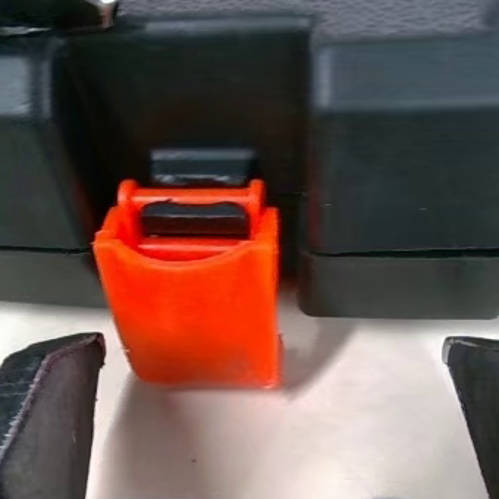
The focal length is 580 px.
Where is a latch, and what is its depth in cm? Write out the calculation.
Position in the image: (192, 295)
Edges: (102, 283), (279, 283)
Apparent size = 279 - 102 = 177 px
Actual size: about 2.7 cm
Distance = focal length * actual size / apparent size = 580 * 2.7 / 177 = 8.8 cm
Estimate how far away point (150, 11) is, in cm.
7.3
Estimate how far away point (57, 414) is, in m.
0.08
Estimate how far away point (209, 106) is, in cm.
8.1
